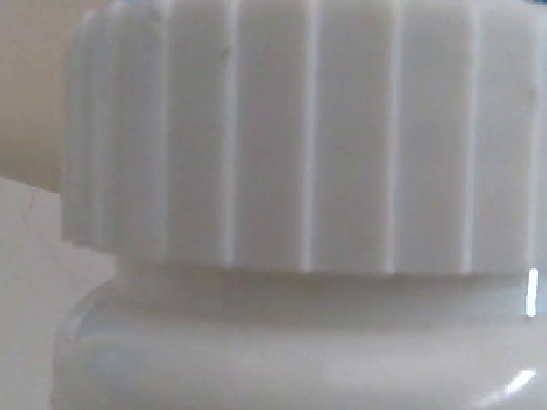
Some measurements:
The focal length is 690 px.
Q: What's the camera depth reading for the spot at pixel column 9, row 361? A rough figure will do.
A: Around 17 inches.
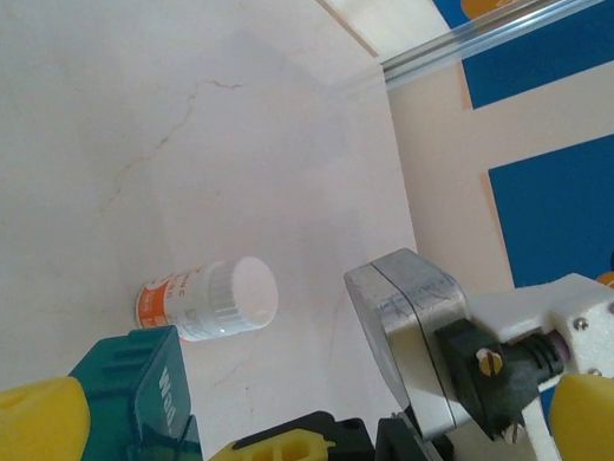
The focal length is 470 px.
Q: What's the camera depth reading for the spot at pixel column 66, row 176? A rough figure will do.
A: Around 11 inches.
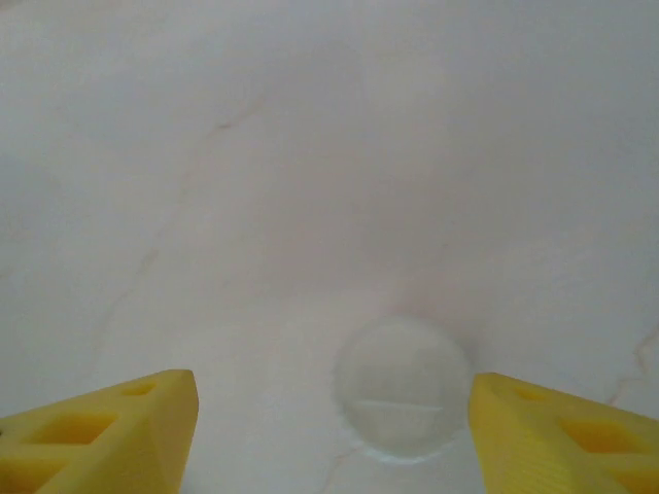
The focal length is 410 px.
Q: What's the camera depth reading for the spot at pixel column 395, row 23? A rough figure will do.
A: Around 10 inches.
